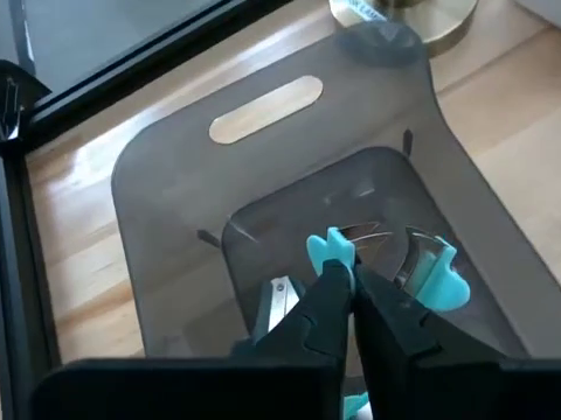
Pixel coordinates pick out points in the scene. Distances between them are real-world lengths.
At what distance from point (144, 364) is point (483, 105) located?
27.1cm

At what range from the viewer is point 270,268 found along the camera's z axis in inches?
8.89

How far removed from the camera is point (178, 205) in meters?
0.263

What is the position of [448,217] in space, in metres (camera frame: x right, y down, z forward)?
(0.099, 0.004, 0.213)

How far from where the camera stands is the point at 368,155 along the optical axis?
242mm

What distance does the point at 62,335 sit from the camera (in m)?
0.247

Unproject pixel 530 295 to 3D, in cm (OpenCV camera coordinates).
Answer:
(13.3, 4.6, 18.9)

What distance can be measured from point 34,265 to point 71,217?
39mm

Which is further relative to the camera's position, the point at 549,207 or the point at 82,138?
the point at 82,138

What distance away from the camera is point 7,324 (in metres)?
0.251

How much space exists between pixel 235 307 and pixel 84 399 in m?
0.190

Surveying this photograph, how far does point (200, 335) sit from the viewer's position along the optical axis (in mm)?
223

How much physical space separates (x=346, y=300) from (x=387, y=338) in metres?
0.014

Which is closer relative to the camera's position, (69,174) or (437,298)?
(437,298)

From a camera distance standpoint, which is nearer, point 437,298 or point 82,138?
point 437,298

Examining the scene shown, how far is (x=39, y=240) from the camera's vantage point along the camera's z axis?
28.2cm

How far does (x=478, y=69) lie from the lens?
25.8 centimetres
